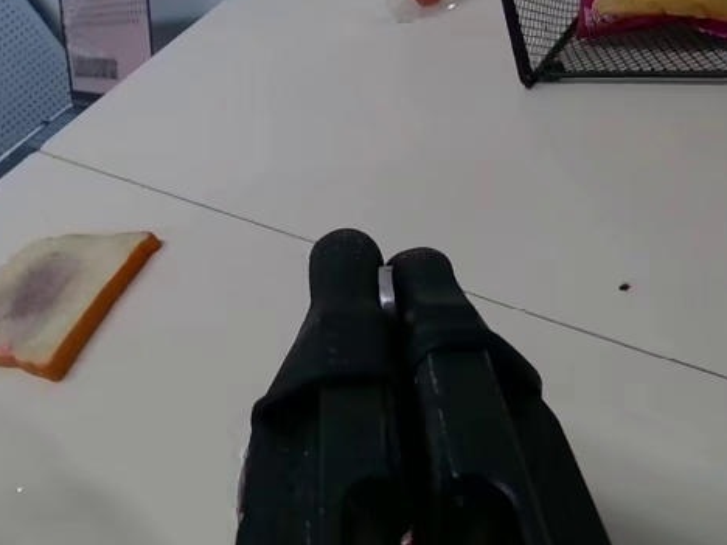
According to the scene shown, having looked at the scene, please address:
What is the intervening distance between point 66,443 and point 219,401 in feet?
0.28

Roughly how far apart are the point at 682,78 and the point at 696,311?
146 mm

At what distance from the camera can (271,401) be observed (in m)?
0.07

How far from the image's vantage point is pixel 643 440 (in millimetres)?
201

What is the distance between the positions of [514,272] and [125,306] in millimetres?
221

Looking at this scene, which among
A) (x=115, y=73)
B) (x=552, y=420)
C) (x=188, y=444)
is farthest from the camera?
(x=115, y=73)

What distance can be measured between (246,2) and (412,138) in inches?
16.48

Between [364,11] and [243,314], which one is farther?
[364,11]

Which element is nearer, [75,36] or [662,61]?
[662,61]

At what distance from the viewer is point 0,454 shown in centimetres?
30.0

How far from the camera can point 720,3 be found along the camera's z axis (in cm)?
28.7

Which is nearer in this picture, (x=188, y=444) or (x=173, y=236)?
(x=188, y=444)

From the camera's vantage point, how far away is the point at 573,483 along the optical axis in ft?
0.21

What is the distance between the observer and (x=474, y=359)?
0.235 ft

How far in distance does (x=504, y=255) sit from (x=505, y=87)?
137mm

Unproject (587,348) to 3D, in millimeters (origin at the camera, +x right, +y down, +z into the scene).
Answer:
(80, 27, 229)

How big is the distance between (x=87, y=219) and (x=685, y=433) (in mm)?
404

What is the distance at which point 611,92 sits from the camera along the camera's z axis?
0.32 metres

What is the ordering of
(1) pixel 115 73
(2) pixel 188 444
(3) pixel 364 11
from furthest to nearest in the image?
1. (1) pixel 115 73
2. (3) pixel 364 11
3. (2) pixel 188 444

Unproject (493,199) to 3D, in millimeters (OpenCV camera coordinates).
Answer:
(62, -36, 300)

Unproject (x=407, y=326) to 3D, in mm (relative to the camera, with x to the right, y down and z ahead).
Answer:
(5, 7, 79)

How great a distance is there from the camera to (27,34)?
1.31 metres

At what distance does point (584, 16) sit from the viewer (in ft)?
1.10
